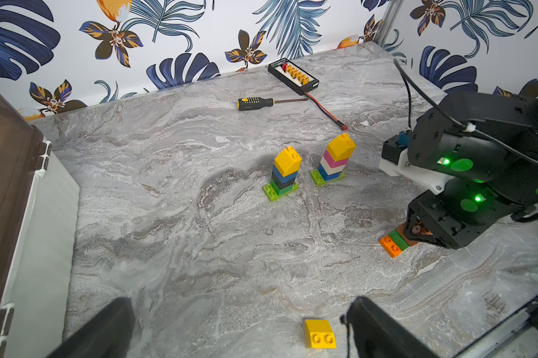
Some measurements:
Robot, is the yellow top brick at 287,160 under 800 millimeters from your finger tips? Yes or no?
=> Yes
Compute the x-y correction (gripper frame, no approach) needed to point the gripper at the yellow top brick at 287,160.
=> 77 millimeters to the right, then 63 millimeters down
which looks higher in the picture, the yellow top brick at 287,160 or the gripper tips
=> The yellow top brick at 287,160
